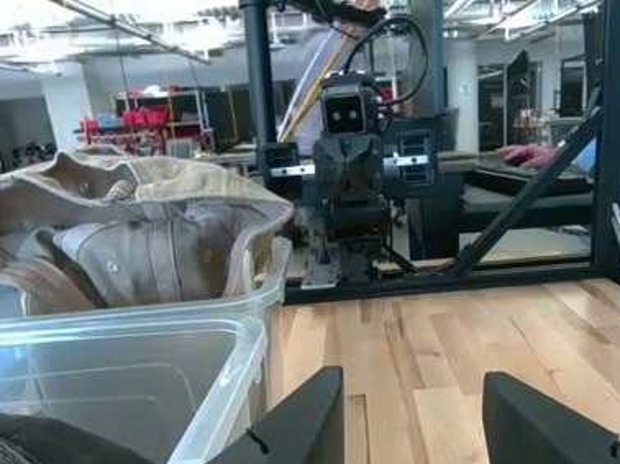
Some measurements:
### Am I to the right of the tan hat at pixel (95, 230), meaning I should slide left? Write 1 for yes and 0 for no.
1

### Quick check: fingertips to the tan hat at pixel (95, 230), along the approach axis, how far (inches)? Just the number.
10.5

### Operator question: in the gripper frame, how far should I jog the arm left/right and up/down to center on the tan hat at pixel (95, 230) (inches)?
8.0 to the left, 1.0 down

